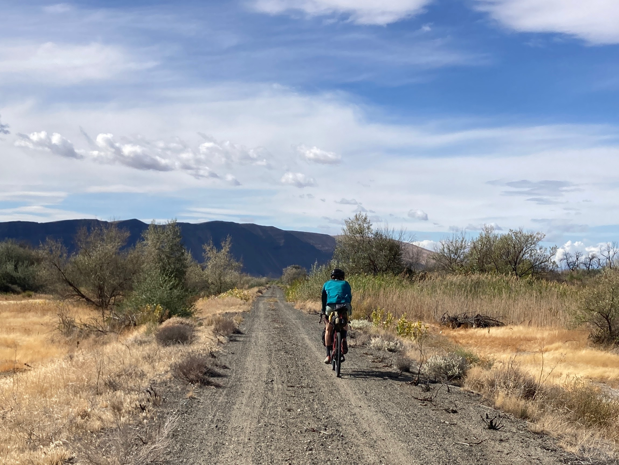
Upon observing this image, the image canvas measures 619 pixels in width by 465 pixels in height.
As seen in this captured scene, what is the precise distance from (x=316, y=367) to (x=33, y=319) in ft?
98.2

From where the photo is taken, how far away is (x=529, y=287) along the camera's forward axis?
23066 mm

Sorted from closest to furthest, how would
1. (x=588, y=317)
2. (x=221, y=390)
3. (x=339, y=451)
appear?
(x=339, y=451) < (x=221, y=390) < (x=588, y=317)

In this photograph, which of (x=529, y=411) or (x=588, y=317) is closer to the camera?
(x=529, y=411)

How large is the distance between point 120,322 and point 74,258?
1162 cm

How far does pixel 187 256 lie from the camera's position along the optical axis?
45353 millimetres

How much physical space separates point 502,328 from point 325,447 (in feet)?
52.2

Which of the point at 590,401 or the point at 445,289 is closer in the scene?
the point at 590,401

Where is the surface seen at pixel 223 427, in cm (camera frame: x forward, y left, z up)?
(617, 113, -255)

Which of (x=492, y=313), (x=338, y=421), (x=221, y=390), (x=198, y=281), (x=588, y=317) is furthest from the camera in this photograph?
(x=198, y=281)

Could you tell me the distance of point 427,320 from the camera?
72.6 ft

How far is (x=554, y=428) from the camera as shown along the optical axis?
6.22m

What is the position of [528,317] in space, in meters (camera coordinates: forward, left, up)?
(20.42, -9.14, -3.59)

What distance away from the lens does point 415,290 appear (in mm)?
23783

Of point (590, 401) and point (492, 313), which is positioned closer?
point (590, 401)

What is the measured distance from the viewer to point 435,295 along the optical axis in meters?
23.0

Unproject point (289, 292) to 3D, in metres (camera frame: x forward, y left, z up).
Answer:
(47.48, 2.07, -5.98)

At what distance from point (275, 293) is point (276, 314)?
40377mm

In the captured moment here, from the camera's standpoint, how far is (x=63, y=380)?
8.84 metres

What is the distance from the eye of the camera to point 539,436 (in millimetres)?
6064

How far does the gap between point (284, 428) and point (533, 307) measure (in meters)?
17.2

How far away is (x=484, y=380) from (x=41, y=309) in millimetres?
39277

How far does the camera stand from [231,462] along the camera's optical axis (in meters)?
4.96
